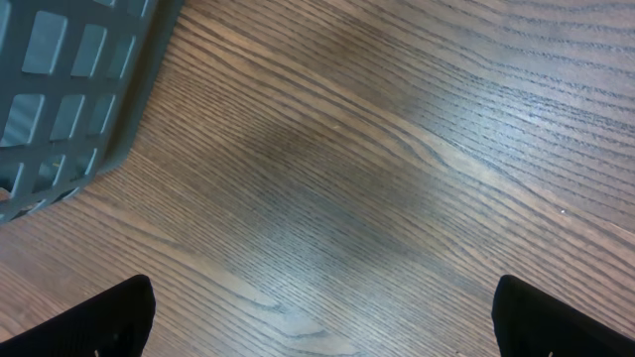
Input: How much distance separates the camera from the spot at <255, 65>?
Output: 0.218 meters
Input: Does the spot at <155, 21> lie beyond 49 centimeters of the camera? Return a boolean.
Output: False
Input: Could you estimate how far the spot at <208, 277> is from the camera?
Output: 0.259 meters
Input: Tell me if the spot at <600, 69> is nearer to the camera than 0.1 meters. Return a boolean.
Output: False
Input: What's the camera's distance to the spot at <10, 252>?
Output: 0.304 meters
